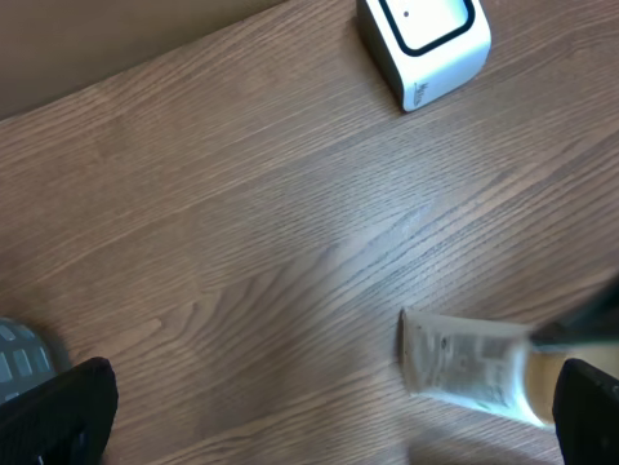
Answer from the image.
**How far is it from point (x=538, y=151) over to point (x=511, y=278)? (Unit: inches) Tell me briefly.**
Straight line: 5.0 inches.

**Point (x=471, y=102): less than 40 inches from camera?**
Yes.

**Guess how far point (x=351, y=212) is from the lens. (Unit: inches) Tell me briefly.**
Roughly 16.1 inches from the viewpoint.

**Say the depth of point (x=155, y=442). (Unit: inches) Tell me briefly.**
15.8 inches.

**I want to know how far point (x=428, y=58) is from the camera. (Unit: inches) Tell me briefly.**
Looks like 14.0 inches.

**Tell me the distance between the camera and point (x=538, y=151). (Unit: inches) Tell me briefly.**
It's roughly 15.7 inches from the lens.

**What is the depth value of point (x=54, y=252)? (Unit: inches) Tell me briefly.**
Somewhere near 17.2 inches.

